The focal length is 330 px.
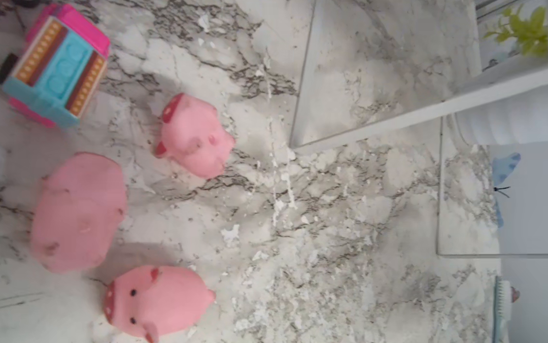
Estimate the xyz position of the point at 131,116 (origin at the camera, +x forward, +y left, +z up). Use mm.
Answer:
(171, 76, 26)

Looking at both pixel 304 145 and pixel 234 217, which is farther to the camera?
pixel 304 145

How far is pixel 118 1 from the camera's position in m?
0.177

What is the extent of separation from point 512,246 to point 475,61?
0.348 m

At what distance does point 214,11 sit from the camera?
0.735 feet

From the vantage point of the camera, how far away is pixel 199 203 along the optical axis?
0.629 ft

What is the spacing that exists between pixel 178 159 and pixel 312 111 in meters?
0.145

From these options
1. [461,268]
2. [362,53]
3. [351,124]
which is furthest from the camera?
[461,268]

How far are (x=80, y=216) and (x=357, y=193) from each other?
0.248 meters

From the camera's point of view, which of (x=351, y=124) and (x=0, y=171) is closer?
(x=0, y=171)

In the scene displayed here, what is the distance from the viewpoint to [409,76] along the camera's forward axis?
43.7cm

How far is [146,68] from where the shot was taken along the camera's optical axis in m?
0.182

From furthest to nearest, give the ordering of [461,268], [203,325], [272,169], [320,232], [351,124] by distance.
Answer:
1. [461,268]
2. [351,124]
3. [320,232]
4. [272,169]
5. [203,325]

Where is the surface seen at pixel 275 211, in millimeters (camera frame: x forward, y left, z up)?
(235, 0, -28)

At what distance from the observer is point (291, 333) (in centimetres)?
22.7

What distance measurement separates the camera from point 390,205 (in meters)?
0.358

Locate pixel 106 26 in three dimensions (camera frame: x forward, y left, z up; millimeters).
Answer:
(170, 87, 69)

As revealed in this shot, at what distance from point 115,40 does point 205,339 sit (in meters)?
0.160

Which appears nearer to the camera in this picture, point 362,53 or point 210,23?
point 210,23

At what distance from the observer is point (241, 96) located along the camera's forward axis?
0.229m

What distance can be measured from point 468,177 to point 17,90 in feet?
1.960

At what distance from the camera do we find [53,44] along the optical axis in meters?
0.121

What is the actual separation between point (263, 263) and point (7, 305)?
14.1cm
